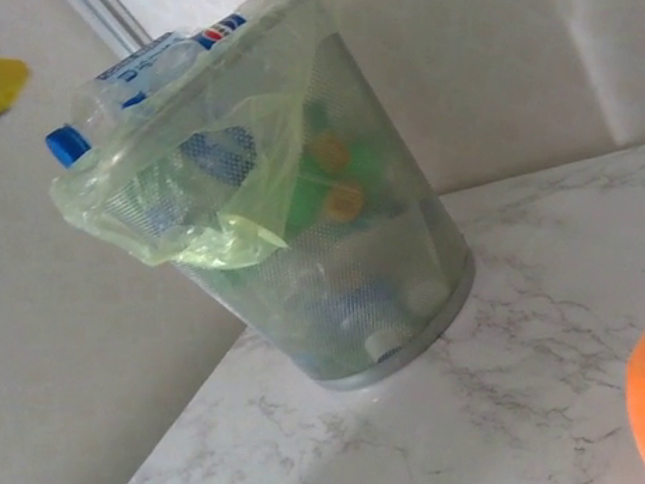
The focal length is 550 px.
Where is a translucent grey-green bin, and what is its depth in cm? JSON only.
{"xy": [266, 176], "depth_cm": 36.4}
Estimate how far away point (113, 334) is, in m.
0.73
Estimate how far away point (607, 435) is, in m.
0.33
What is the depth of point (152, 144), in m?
0.34
